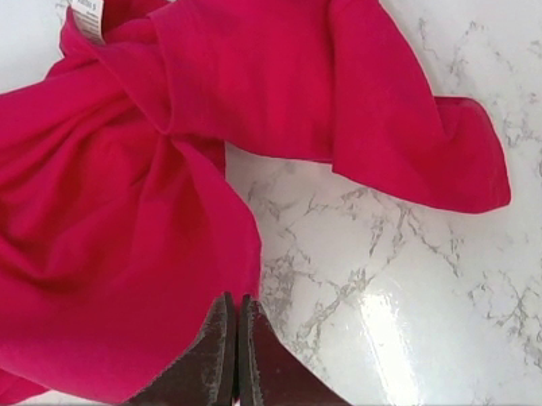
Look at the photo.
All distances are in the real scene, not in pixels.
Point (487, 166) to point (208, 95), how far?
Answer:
15.7cm
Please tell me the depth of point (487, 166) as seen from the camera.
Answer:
29.3cm
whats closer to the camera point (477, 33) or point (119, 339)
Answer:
Point (119, 339)
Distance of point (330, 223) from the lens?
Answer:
33.2cm
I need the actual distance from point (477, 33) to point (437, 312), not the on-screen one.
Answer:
17.6cm
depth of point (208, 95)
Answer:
29.4cm
